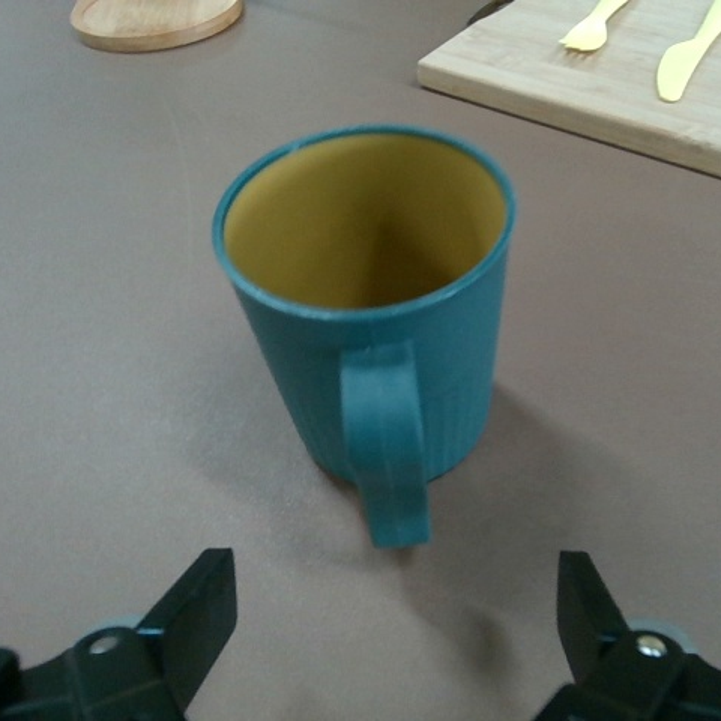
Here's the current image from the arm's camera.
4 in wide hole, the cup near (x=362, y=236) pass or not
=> yes
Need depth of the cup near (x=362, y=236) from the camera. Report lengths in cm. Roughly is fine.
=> 21 cm
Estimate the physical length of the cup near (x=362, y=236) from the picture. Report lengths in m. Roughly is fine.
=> 0.12 m
